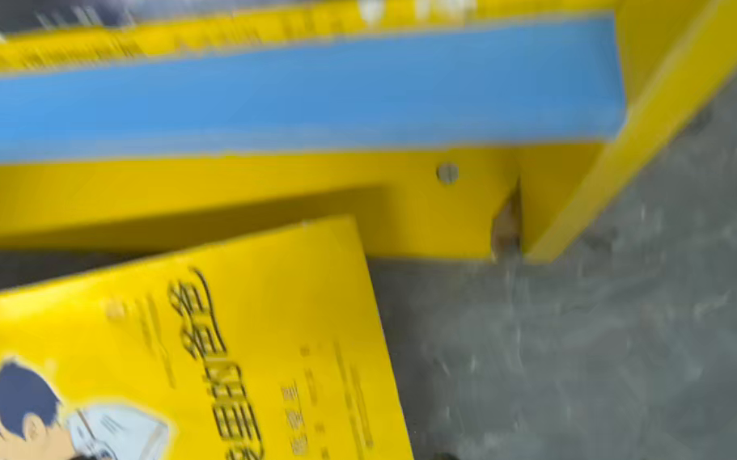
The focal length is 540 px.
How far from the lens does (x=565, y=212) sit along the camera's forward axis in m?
0.189

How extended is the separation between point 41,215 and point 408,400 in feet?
0.693

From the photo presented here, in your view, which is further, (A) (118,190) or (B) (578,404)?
(A) (118,190)

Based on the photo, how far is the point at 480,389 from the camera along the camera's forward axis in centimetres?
25.1

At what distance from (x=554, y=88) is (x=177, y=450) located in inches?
6.77

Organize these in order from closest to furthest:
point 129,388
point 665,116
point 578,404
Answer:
point 665,116, point 129,388, point 578,404

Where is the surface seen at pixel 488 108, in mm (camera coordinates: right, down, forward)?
(25, -26, 127)

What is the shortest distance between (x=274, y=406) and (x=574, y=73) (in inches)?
5.86

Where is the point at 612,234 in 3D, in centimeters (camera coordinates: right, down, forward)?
(10.1, 0.0, 26.2)

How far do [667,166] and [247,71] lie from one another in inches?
8.09

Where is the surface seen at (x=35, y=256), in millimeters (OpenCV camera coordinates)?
(-188, 15, 279)

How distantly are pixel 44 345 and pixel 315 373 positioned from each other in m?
0.109

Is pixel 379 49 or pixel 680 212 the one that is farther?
pixel 680 212

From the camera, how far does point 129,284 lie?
0.692 ft

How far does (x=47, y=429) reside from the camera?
197mm

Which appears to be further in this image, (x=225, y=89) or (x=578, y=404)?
(x=578, y=404)

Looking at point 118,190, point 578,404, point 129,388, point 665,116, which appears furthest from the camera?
point 118,190

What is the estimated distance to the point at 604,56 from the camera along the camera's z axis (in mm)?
126

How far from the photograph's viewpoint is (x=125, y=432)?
0.201 meters

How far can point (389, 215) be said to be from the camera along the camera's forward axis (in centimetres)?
26.1

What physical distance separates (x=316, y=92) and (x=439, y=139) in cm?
3.1

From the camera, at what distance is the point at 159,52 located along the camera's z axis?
5.25 inches

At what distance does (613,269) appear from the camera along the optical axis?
258 millimetres
